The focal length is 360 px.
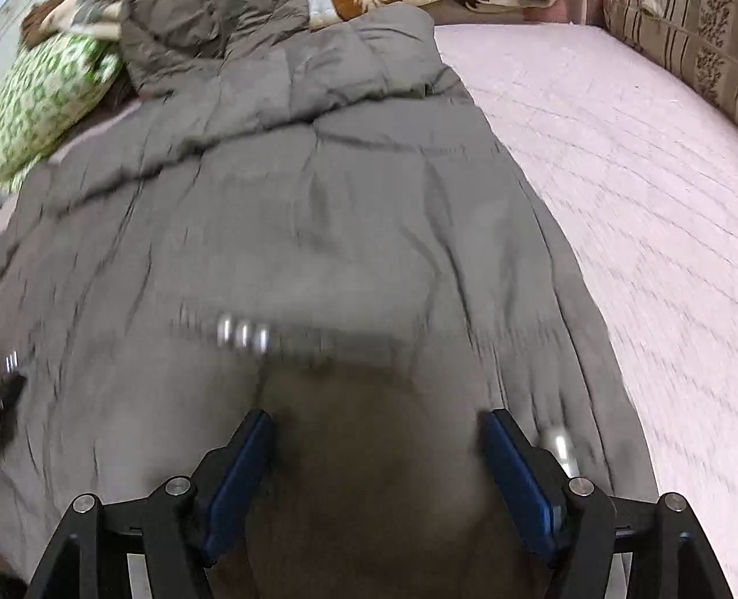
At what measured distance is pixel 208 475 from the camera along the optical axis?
0.07m

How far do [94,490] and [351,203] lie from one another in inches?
7.21

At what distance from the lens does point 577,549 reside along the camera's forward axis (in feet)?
0.15

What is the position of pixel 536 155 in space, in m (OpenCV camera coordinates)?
(0.112, -0.099, 0.208)

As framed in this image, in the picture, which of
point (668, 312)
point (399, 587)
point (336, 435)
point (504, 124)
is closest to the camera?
point (399, 587)

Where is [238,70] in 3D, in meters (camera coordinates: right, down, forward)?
(-0.135, -0.239, 0.294)

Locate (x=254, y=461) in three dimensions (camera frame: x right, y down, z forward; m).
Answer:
(-0.033, 0.046, 0.090)

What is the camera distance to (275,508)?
100 millimetres

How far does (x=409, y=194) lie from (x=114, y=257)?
7.70 inches

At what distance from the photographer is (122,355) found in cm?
14.5

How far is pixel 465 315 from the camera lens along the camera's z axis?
0.12 metres

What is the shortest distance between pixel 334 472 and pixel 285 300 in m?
0.07

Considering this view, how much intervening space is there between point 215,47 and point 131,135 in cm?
28.6

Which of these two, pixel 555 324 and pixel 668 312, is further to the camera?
pixel 668 312

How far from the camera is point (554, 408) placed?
0.10 m

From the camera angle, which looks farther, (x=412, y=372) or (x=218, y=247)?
(x=218, y=247)

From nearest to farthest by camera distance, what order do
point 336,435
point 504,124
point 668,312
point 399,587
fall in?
point 399,587 → point 336,435 → point 668,312 → point 504,124

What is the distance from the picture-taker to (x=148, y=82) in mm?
382

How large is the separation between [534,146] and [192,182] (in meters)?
0.24

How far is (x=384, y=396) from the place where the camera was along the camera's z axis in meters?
0.11

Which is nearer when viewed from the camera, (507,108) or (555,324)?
(555,324)

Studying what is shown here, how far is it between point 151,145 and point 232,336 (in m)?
0.22

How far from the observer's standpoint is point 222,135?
0.23 m
